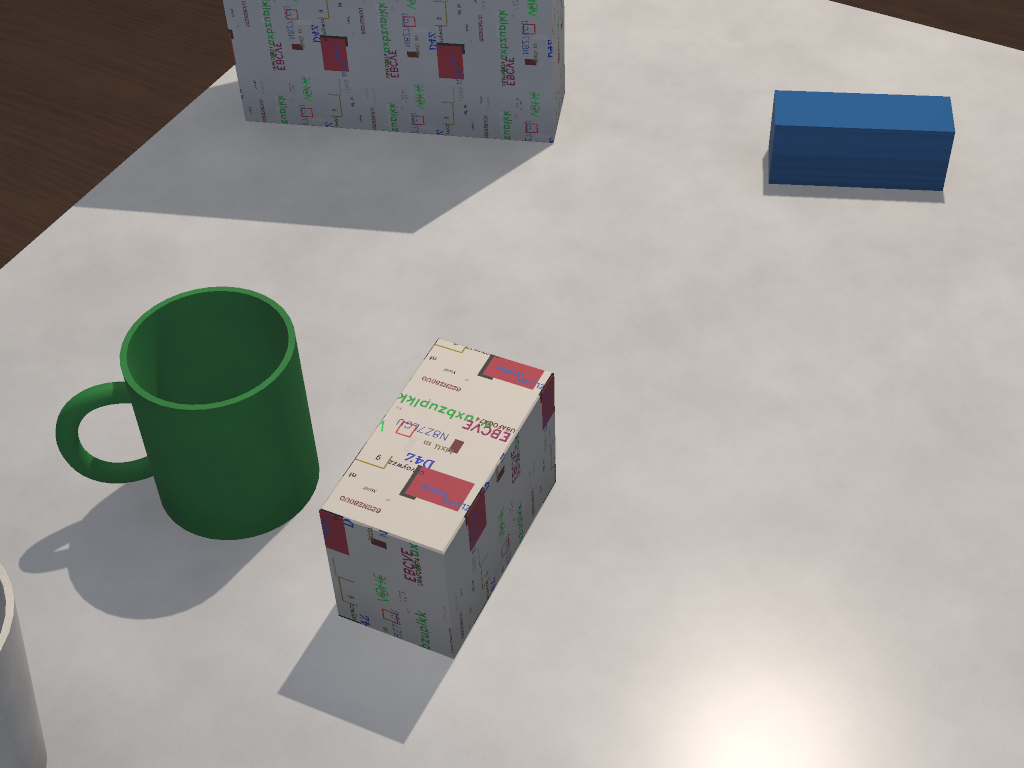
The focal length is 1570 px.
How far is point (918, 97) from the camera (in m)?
0.89
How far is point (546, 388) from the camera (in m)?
0.69
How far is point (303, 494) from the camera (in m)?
0.74
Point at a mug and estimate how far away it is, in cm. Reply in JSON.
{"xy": [218, 446], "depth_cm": 68.7}
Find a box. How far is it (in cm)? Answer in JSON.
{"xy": [441, 496], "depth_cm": 65.0}
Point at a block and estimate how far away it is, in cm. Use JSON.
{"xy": [860, 140], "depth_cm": 87.4}
